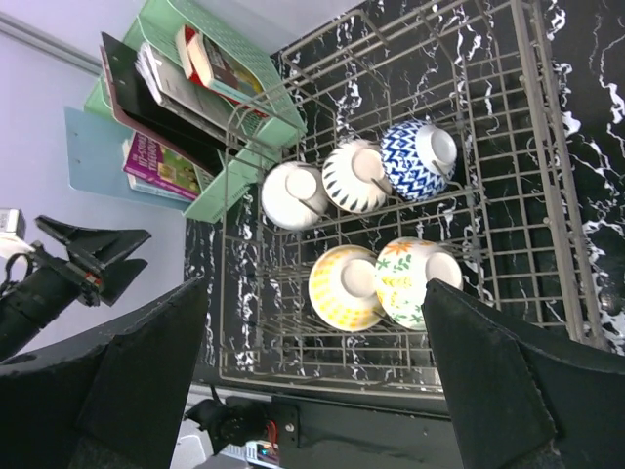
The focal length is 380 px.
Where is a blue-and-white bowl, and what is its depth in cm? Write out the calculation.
Location: (413, 146)
Edges: (418, 120), (418, 200)
Apparent size = 200 - 120 = 80 px
Real size ≈ 10.4 cm
Distance = focal length × real size / apparent size = 380 × 10.4 / 80 = 49.4 cm
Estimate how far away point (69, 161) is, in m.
0.701
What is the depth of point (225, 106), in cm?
79.5
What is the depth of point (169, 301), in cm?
11.5
